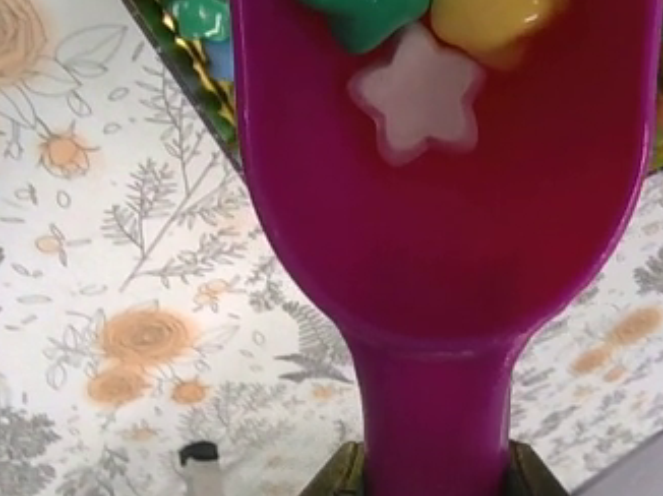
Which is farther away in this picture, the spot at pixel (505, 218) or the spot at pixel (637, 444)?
spot at pixel (637, 444)

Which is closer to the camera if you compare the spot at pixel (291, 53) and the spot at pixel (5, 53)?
spot at pixel (291, 53)

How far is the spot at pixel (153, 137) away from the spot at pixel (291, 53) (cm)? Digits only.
22.1

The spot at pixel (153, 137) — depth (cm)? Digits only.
32.5

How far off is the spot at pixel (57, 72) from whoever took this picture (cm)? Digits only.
29.8

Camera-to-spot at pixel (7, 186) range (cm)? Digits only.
32.7

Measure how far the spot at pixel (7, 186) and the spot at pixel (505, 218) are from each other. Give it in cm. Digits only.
26.2

